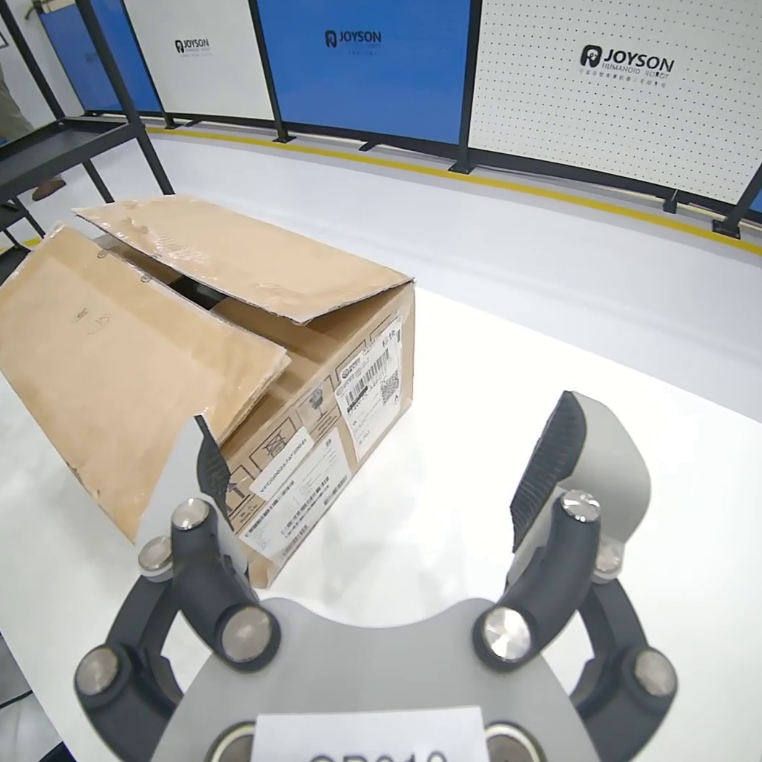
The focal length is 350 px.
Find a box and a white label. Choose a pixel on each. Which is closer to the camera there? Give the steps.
Box: pixel (170, 364), depth ≈ 21.2 cm
White label: pixel (418, 734), depth ≈ 4.6 cm
Depths: 4.6 < 21.2
Closer to the camera: white label
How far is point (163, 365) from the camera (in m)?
0.213
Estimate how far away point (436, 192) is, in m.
2.003
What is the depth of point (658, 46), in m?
1.327
